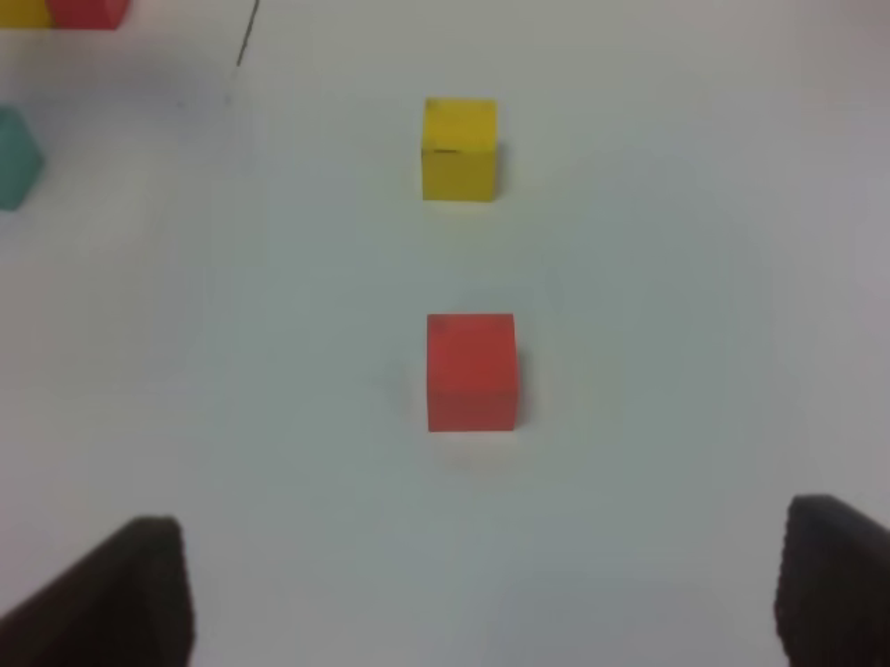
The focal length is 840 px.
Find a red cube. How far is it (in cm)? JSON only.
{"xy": [470, 371], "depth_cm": 36.7}
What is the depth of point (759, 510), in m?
0.372
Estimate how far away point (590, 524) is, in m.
0.368
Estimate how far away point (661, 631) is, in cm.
34.1
